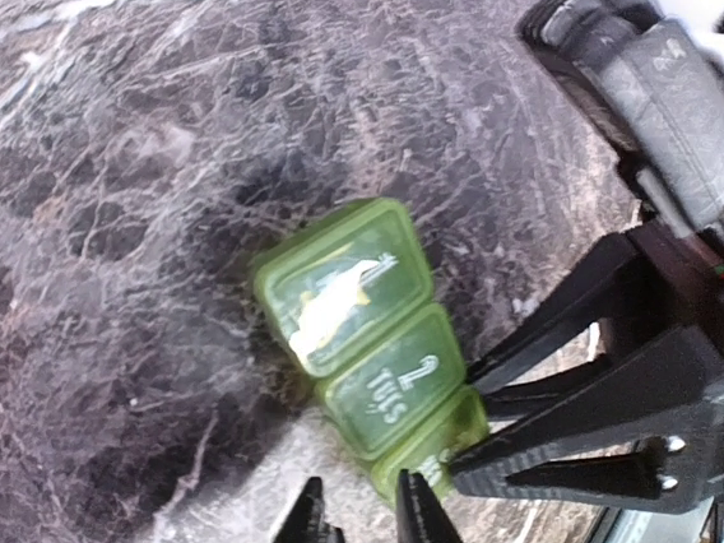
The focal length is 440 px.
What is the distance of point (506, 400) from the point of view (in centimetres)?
14.1

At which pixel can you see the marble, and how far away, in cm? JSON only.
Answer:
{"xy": [100, 144], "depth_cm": 9.1}

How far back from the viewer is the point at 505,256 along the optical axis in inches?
6.62

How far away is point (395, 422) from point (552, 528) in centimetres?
16.7

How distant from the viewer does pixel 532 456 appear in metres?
0.101

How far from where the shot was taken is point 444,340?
114mm

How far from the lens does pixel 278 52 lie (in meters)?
0.117

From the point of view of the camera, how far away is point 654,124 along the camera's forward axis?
0.059m

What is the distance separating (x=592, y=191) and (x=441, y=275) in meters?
0.123

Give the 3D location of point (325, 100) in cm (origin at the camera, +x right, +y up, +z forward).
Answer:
(-1.1, 5.2, 12.5)

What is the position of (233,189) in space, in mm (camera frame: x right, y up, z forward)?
(-34, 22, 110)

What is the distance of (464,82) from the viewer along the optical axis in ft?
0.521

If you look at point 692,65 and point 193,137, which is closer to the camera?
point 692,65

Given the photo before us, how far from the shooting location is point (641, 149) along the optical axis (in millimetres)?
64

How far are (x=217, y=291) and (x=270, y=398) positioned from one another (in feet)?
0.108

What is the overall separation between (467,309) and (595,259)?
51 millimetres

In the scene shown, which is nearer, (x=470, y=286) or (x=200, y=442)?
(x=200, y=442)

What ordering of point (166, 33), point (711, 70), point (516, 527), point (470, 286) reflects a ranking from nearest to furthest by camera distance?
1. point (711, 70)
2. point (166, 33)
3. point (470, 286)
4. point (516, 527)
